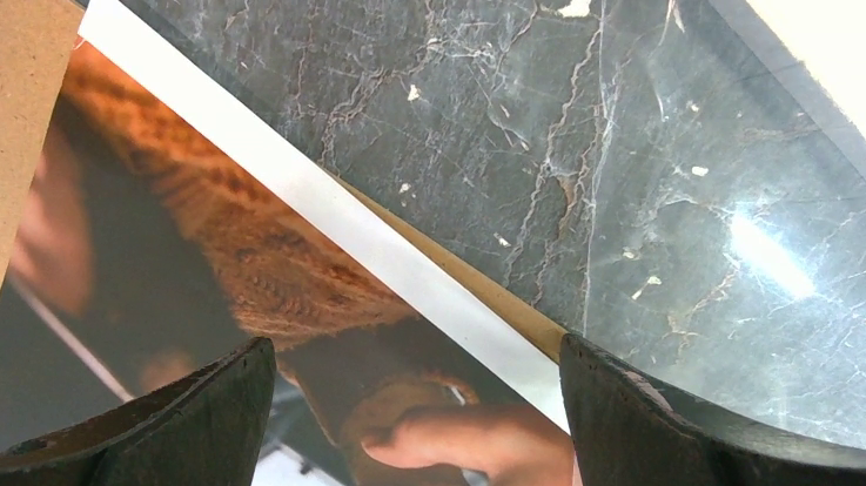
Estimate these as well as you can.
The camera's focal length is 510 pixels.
Query: Need the left-right offset of the plain brown cardboard sheet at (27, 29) wrt the fingertips.
Result: left 11.7 centimeters
Query: Give me the range from the camera to the plain brown cardboard sheet.
Result: 15.3 centimeters
